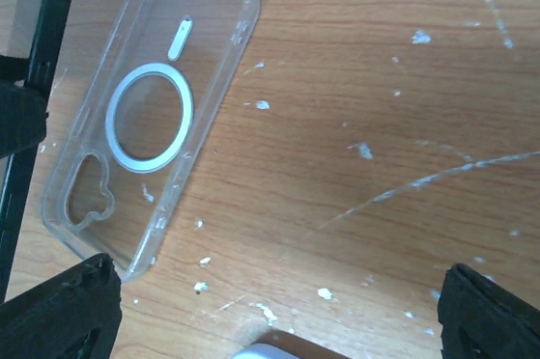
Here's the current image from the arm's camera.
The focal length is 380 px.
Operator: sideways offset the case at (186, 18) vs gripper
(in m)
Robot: Left: 0.048 metres.
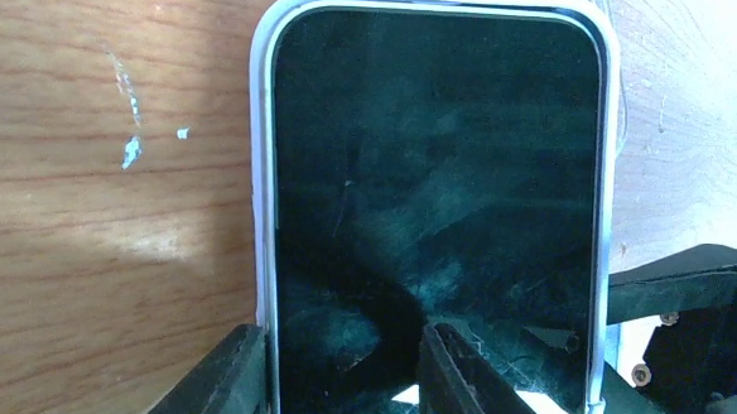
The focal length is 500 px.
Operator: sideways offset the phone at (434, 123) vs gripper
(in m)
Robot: Right: 0.018 metres.
